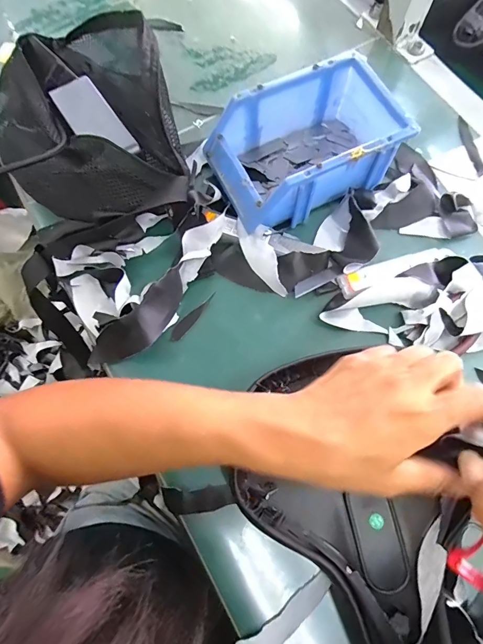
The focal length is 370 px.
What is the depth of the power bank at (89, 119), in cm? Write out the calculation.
Edges: (76, 78), (133, 153)
True size ≈ 9.8 cm
Apparent size = sqrt((133 - 76)^2 + (153 - 78)^2) = 94 px
Depth = focal length * true size / apparent size = 370 * 9.8 / 94 = 38.6 cm
